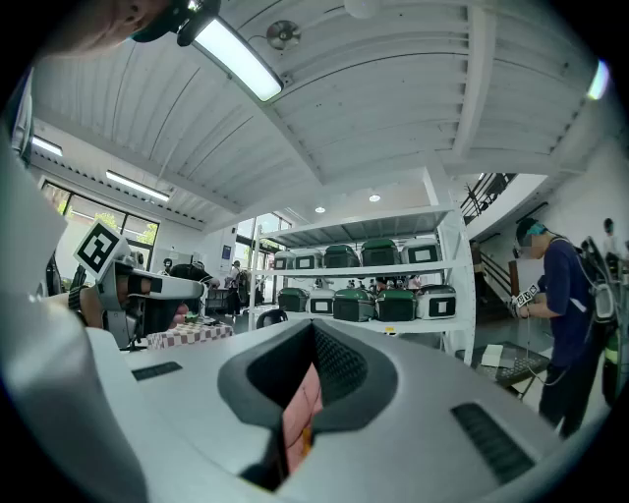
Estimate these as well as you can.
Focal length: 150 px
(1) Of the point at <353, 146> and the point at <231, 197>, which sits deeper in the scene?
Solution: the point at <231, 197>
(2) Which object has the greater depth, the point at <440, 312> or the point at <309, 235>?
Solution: the point at <309, 235>
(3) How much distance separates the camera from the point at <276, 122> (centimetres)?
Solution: 114 cm
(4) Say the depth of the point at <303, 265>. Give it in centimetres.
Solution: 152 cm
